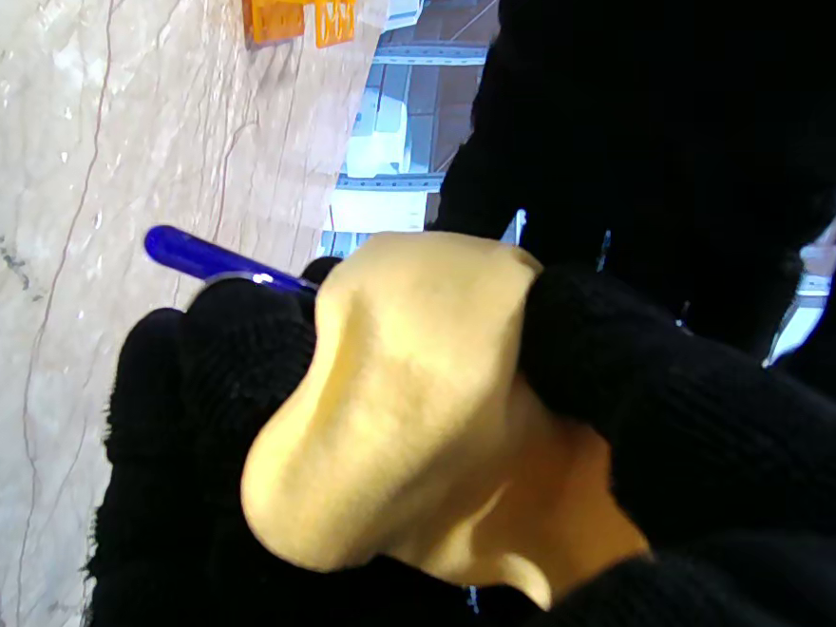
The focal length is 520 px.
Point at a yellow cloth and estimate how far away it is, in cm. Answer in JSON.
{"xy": [417, 466], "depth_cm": 7.3}
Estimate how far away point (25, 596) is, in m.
0.227
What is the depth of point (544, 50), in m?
0.114
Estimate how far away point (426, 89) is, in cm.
68.9
